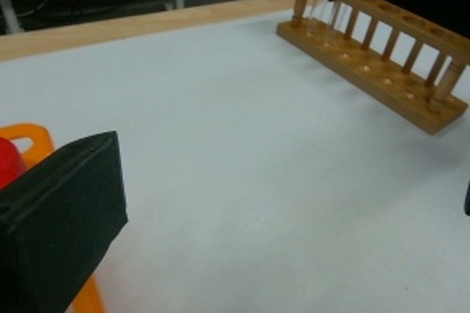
grip width for the wooden tube rack: 90 mm
depth to the wooden tube rack: 370 mm
